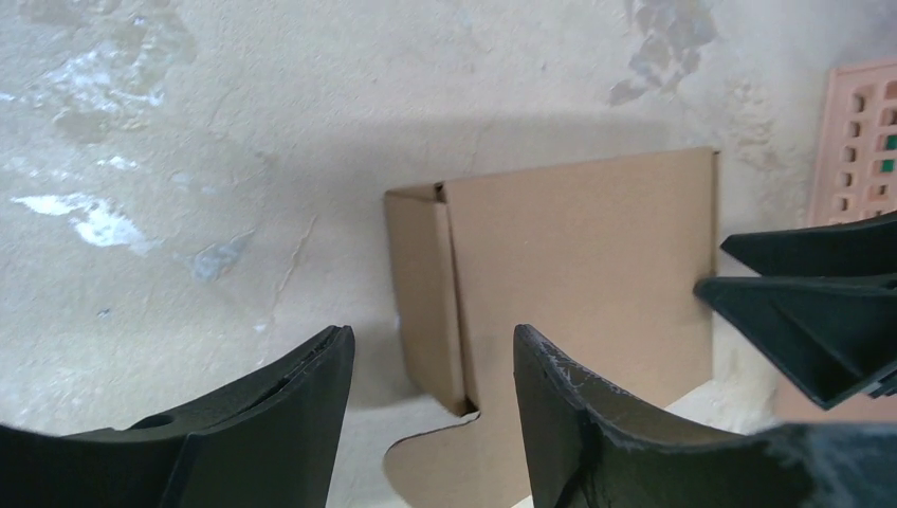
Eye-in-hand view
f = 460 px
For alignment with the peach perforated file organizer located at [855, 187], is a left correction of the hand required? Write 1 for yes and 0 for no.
0
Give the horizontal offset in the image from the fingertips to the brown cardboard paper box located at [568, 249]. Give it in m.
right by 0.06 m
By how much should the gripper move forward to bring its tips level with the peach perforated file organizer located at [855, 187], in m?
0.22 m
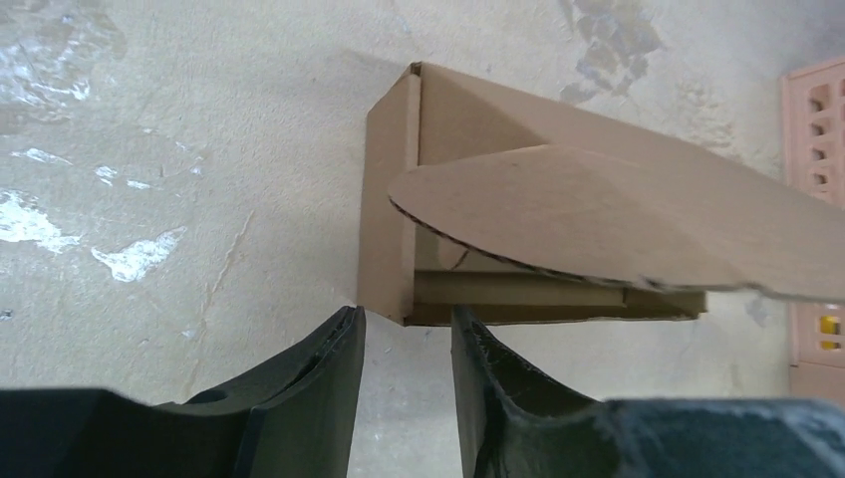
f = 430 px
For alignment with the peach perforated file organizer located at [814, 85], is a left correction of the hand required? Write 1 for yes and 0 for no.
0
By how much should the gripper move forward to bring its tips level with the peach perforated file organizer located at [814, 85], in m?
0.26 m
